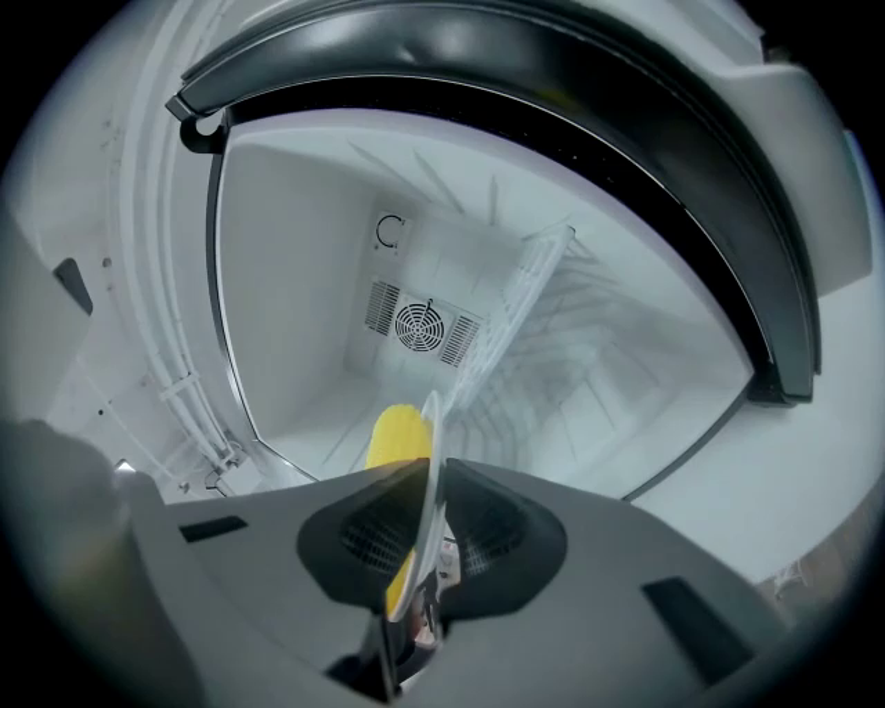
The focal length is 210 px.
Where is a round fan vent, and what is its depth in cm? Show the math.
Location: (419, 322)
Endpoints: (395, 331), (442, 324)
Apparent size = √((442 - 395)² + (331 - 324)²) = 48 px
Physical size ≈ 7.9 cm
Distance = focal length × physical size / apparent size = 210 × 7.9 / 48 = 34.6 cm
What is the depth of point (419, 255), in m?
0.28
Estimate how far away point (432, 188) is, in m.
0.15
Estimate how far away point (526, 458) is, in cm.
31.5
